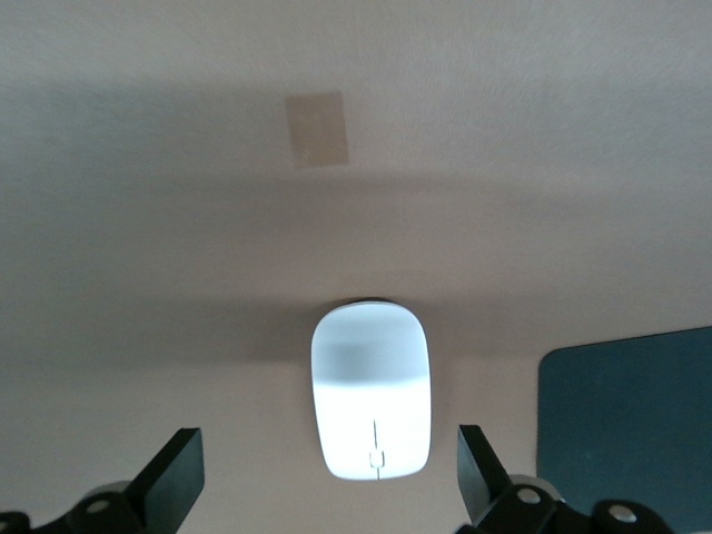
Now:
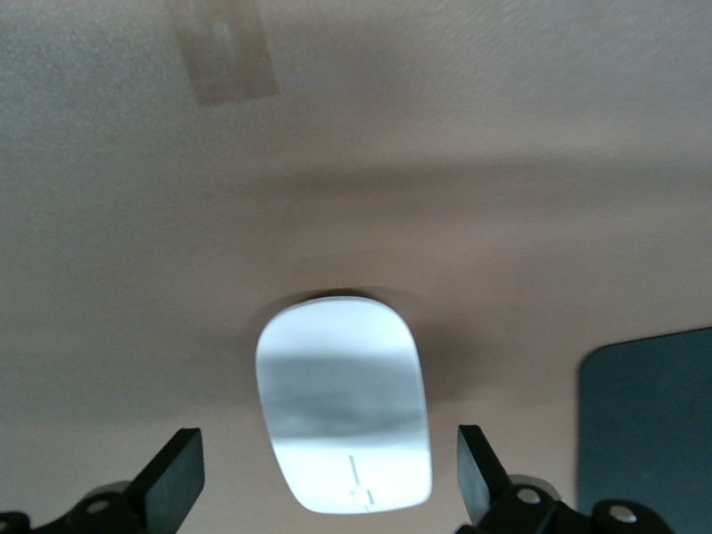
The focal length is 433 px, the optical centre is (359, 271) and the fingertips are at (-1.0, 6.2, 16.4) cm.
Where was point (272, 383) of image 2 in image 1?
[320, 366]
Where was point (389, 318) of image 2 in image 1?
[410, 320]
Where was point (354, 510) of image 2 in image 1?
[367, 475]
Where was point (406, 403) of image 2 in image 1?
[417, 387]
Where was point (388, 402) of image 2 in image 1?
[404, 385]
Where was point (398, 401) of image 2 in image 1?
[412, 385]
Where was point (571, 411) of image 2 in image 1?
[532, 401]
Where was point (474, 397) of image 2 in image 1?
[463, 387]
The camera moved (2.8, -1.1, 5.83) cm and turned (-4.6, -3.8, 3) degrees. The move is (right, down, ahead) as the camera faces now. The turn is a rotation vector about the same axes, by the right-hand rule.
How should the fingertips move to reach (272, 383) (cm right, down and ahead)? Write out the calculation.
Match in image 1: (320, 366)
Lens distortion: small
With the camera's turn undone = (320, 366) rotated by (4.6, 3.8, -3) degrees = (353, 331)
Disparity in x = 353 − 272 = 81 px
Pixels from centre = 353 − 359 = -6 px
Depth = (focal length × move right − pixels from centre × move ahead) / disparity = (433 × 2.8 − (-6) × 5.83) / 81 = (1212.4 − (-34.98)) / 81 = 1247.38 / 81 = 15.4 cm
Right of the camera = (x − centre x) × depth / focal length = (272 − 359) × 15.4 / 433 = -3.1 cm
Down from the camera = (y − centre y) × depth / focal length = (383 − 271) × 15.4 / 433 = 4.0 cm
From the fingertips = (right, down, depth) − fingertips = (-3.1, 4.0, 15.4) − (-1.0, 6.2, 16.4) = (-2.1, -2.2, -1.0) cm
Between the fingers? no
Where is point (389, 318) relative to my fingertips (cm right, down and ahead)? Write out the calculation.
Match in image 1: (410, 320)
Lens distortion: small
With the camera's turn undone = (410, 320) rotated by (4.6, 3.8, -3) degrees = (441, 282)
Disparity in x = 441 − 389 = 52 px
Pixels from centre = 441 − 359 = 82 px
Depth = (focal length × move right − pixels from centre × move ahead) / disparity = (433 × 2.8 − 82 × 5.83) / 52 = (1212.4 − 478.06) / 52 = 734.34 / 52 = 14.1 cm
Right of the camera = (x − centre x) × depth / focal length = (389 − 359) × 14.1 / 433 = 1.0 cm
Down from the camera = (y − centre y) × depth / focal length = (318 − 271) × 14.1 / 433 = 1.5 cm
From the fingertips = (right, down, depth) − fingertips = (1.0, 1.5, 14.1) − (-1.0, 6.2, 16.4) = (2.0, -4.7, -2.3) cm
Between the fingers? no
